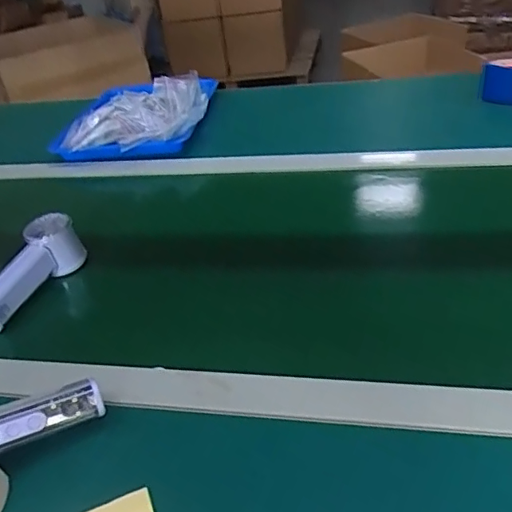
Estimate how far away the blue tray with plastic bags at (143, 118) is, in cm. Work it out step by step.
Opposite edges: (49, 150), (217, 82)
Physical size: about 32.3 cm
Size in the image = sqrt((217 - 49)^2 + (150 - 82)^2) = 181 px
Focal length: about 530 px
Depth = focal length * physical size / size in the image = 530 * 32.3 / 181 = 94.6 cm
